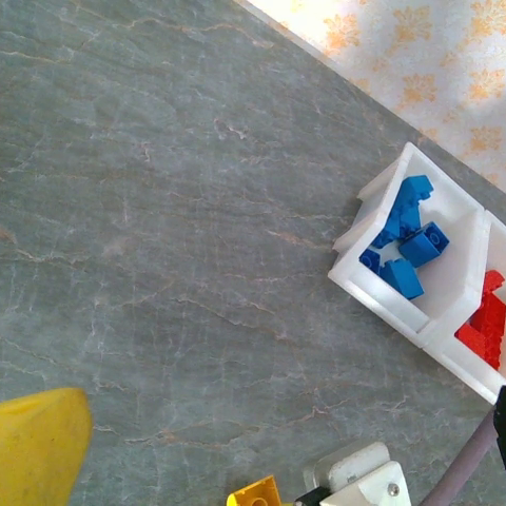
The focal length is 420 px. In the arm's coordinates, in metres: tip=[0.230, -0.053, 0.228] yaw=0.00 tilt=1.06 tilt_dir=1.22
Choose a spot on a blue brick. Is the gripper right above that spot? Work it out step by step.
Blue brick: pixel (399, 273)
Going straight down, the gripper lands at: (111, 456)
Offset right in the image ≈ 0.239 m
Offset up in the image ≈ 0.172 m
Image right, in the arm's axes = (cos(yaw), sin(yaw)) = (cos(0.00), sin(0.00)) = (1.000, 0.000)
Image up, in the arm's axes = (-sin(yaw), cos(yaw)) = (0.000, 1.000)
Move = offset right * image right + offset up * image up = 0.239 * (1.000, 0.000) + 0.172 * (0.000, 1.000) = (0.239, 0.172) m
New position = tip + move = (0.230, -0.053) + (0.239, 0.172) = (0.469, 0.119) m
Distance to move = sqrt(0.239^2 + 0.172^2) = 0.294 m
Lined up (within 0.02 m)? 0.294 >= 0.02, so no
